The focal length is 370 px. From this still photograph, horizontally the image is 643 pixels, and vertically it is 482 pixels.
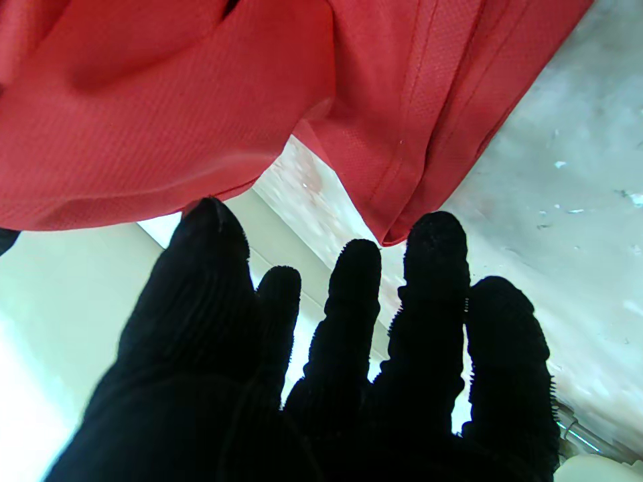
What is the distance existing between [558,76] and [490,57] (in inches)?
0.82

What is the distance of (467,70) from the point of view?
129mm

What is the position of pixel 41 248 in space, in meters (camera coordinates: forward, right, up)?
(0.474, -0.393, -0.010)

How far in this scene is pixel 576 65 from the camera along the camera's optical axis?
11.4 cm

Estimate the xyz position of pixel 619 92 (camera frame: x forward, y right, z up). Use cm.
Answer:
(11.1, 8.3, 4.2)

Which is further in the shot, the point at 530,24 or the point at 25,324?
the point at 25,324

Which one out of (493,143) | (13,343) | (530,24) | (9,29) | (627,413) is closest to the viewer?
(9,29)

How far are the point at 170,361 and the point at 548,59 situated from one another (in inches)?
5.18

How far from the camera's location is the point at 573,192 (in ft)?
0.466

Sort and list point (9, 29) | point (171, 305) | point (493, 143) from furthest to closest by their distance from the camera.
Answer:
1. point (493, 143)
2. point (9, 29)
3. point (171, 305)

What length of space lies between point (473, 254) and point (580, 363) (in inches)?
3.09

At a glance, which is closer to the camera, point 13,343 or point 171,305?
point 171,305

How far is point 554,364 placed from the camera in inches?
8.80

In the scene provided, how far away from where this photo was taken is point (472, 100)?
138 mm

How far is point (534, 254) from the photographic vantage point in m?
0.176

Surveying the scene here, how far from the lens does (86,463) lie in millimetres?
44

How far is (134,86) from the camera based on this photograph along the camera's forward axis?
0.290ft

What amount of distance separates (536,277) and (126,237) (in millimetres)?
502

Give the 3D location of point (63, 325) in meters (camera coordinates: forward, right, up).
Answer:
(0.436, -0.332, -0.108)

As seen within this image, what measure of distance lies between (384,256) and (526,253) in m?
0.126

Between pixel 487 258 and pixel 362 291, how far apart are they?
9.9 cm

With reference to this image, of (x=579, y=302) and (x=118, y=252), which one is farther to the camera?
(x=118, y=252)

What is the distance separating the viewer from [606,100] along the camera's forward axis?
114 mm
